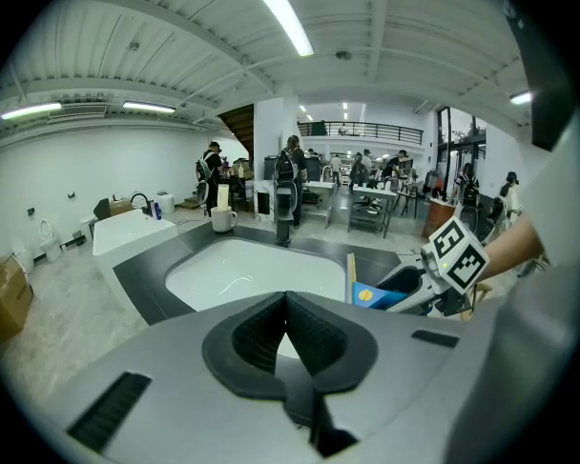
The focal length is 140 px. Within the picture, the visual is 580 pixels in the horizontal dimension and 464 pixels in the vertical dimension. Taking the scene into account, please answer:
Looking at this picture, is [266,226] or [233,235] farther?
[266,226]

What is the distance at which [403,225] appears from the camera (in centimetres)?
246.4

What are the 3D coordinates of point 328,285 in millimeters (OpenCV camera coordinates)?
(92, 127, 328)

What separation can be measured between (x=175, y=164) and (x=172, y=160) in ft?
0.488

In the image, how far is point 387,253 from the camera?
42.4cm

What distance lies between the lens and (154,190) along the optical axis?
296.3 cm

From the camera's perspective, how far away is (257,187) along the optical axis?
8.610 ft

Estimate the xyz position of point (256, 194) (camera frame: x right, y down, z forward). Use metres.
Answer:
(-0.656, -0.723, 2.685)

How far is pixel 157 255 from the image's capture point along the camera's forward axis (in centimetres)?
35.5

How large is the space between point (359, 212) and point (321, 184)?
3.073 ft

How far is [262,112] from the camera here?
264.8 cm

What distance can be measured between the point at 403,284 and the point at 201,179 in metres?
3.115

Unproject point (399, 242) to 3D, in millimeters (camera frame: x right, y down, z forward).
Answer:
(1876, 199, 2157)

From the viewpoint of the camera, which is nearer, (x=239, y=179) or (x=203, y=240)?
(x=203, y=240)

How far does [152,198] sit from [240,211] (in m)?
2.683

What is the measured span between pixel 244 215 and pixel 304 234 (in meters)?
1.515

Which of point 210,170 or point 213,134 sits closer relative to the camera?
point 210,170

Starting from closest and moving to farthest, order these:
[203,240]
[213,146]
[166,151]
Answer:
[203,240] < [213,146] < [166,151]

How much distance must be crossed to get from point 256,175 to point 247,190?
40.8 cm

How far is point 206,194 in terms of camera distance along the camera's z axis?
2528 mm

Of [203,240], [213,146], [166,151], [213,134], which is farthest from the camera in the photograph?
[213,134]

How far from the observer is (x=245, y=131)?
3.637 m

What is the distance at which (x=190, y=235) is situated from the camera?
494mm
